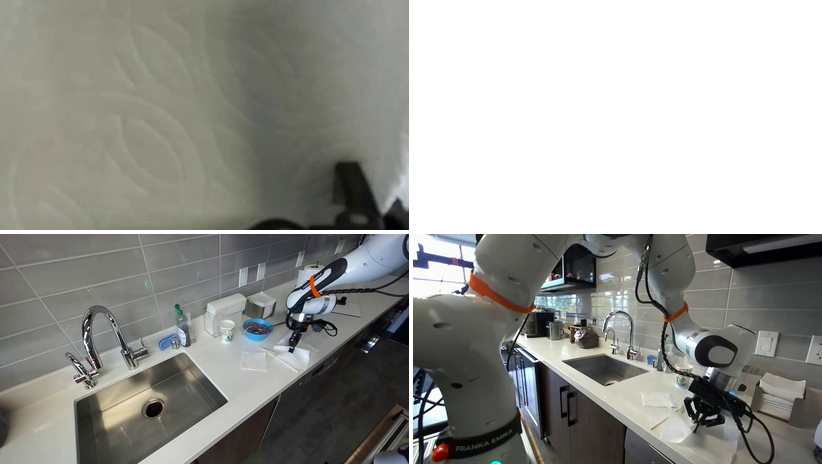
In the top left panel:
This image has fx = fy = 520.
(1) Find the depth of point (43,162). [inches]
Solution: 6.3 inches
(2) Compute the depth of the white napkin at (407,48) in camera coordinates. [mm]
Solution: 151 millimetres
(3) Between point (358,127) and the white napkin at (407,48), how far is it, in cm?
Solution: 2.8 centimetres
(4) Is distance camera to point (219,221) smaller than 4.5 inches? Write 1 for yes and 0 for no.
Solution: 0
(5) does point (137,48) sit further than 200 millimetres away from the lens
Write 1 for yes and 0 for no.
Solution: 0
